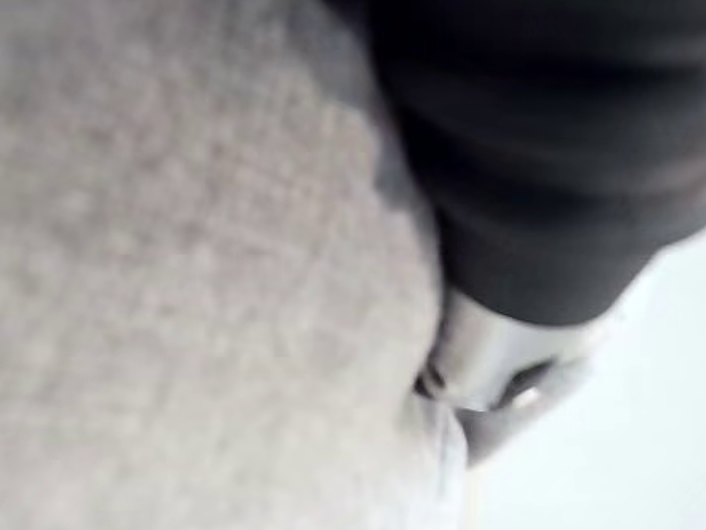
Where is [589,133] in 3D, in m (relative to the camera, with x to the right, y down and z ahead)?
(0.024, -0.013, 0.050)

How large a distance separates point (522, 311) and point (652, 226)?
0.020 metres

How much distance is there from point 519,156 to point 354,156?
20 mm

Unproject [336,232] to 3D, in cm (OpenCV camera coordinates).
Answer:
(-0.2, -0.4, 6.2)

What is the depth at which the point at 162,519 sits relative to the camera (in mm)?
53

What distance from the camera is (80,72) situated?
43 mm

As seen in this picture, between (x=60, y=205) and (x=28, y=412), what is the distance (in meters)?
0.019

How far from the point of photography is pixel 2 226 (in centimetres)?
4.0

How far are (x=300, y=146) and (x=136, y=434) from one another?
0.037 m

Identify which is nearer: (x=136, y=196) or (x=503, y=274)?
(x=136, y=196)

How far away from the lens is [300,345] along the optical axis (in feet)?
0.204

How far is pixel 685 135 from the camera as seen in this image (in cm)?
5.0

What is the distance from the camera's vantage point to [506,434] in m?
0.107

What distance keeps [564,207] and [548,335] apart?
0.024 m

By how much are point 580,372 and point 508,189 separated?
4.1cm

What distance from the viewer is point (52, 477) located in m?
0.044

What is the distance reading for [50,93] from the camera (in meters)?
0.041

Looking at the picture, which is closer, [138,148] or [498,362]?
[138,148]

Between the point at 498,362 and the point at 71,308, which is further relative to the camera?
the point at 498,362

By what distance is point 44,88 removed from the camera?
0.135ft

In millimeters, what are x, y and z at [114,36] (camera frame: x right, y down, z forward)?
(-23, -22, 44)
